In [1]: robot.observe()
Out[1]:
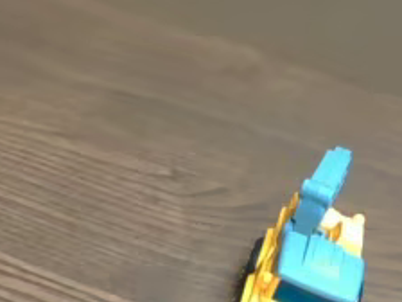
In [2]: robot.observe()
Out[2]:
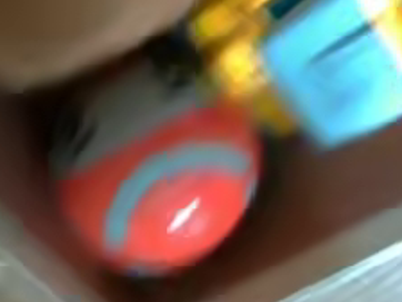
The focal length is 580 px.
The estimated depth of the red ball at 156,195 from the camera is 5.6 in.
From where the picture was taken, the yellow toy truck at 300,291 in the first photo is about 10.5 in away.
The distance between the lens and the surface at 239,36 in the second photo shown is 6.0 in.
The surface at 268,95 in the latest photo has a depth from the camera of 6.3 in.
